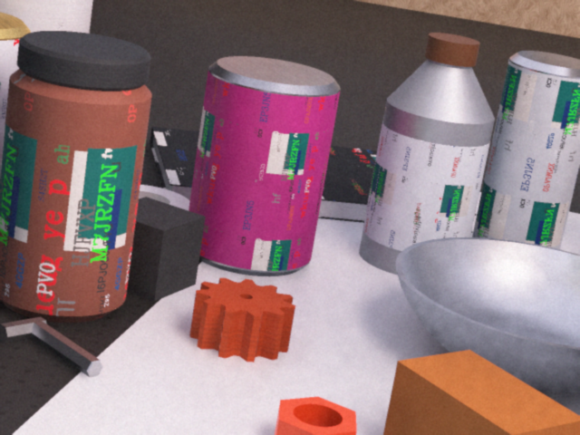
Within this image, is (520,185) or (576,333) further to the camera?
(520,185)

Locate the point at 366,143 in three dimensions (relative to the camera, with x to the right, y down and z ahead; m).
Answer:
(0.062, -0.059, 1.093)

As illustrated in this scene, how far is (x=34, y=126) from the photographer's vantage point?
0.621m

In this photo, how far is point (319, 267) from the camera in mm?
786

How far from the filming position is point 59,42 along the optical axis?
0.636m

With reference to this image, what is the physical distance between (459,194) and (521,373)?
0.562 ft

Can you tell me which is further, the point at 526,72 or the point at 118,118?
the point at 526,72

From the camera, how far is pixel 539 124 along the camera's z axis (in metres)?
0.776

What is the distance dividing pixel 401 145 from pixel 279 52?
0.651 meters

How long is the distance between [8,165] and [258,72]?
6.45 inches

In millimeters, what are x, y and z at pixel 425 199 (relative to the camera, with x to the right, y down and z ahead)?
(78, -10, 780)

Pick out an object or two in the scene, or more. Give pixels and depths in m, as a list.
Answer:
- hex key (52,343): 0.616 m
- gear (242,319): 0.641 m

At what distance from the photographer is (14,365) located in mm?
600

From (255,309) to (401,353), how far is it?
3.39 inches

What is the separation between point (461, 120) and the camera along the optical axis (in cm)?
76.8

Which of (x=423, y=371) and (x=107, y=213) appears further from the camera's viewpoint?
(x=107, y=213)

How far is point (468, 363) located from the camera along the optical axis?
22.55 inches

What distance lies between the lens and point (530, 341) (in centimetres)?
61.5
